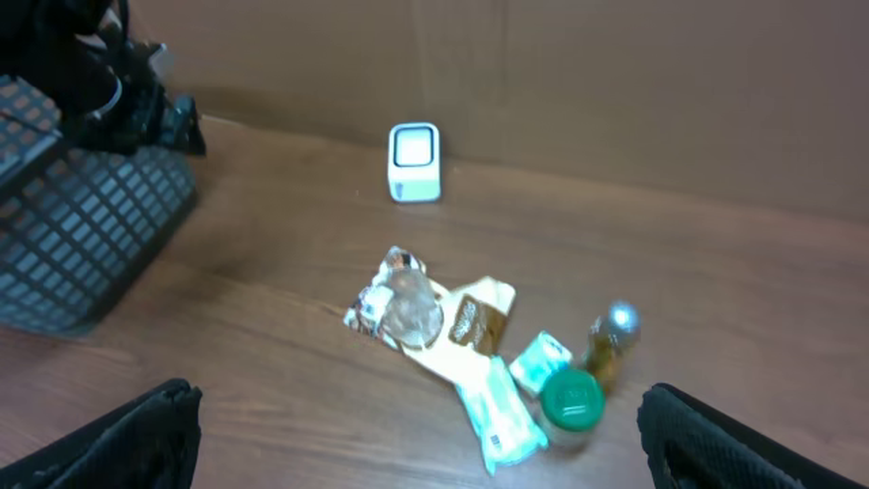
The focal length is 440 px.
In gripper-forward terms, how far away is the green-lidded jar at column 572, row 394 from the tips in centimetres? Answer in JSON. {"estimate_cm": 30}
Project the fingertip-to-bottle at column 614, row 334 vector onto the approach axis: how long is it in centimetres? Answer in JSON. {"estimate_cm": 31}
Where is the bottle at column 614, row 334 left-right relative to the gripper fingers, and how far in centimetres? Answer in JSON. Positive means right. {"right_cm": 19}
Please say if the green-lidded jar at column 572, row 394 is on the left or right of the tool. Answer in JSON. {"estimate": "right"}
